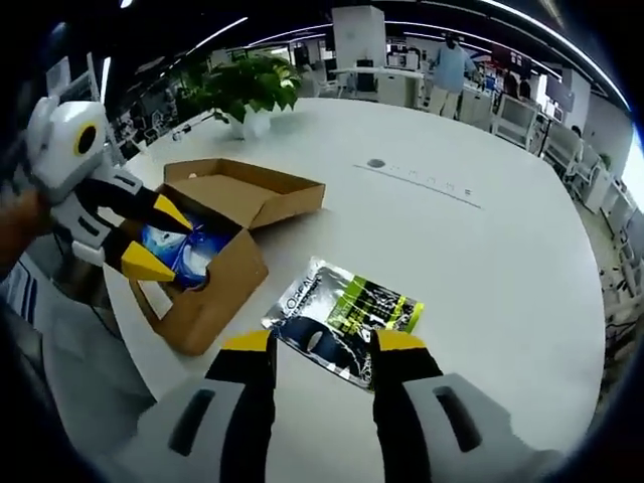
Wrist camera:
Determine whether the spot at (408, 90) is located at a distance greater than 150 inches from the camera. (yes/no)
no
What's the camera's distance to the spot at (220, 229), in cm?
The depth is 27.2 centimetres.
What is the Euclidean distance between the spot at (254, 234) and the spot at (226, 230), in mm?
Roughly 80 millimetres in a straight line.
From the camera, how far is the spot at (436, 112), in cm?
200.6 centimetres.
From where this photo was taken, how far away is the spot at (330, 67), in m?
Somewhere near 4.127 metres.
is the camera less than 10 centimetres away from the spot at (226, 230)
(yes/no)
no
